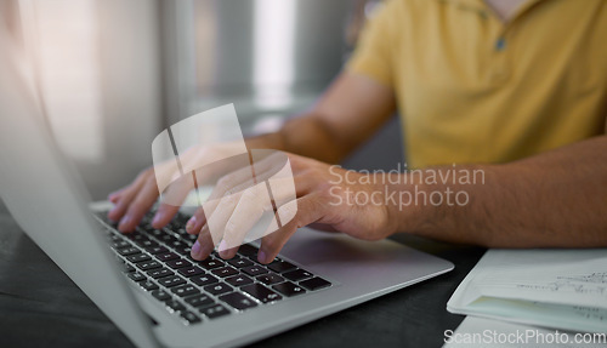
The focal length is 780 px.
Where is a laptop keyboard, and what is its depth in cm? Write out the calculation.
Position in the image: (204, 275)
Edges: (112, 249), (330, 285)
Size in the image = sqrt((330 - 112)**2 + (285 - 249)**2) = 221 px
True size ~ 16.1 cm
Depth = focal length * true size / size in the image = 780 * 16.1 / 221 = 56.8 cm
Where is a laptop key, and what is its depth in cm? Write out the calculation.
Position in the image: (261, 292)
Edges: (240, 287), (281, 298)
Size in the image = sqrt((281 - 240)**2 + (298 - 287)**2) = 42 px
True size ~ 2.9 cm
Depth = focal length * true size / size in the image = 780 * 2.9 / 42 = 53.9 cm
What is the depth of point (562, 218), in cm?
66.6
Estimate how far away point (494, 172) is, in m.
0.697
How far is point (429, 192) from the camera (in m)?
0.685
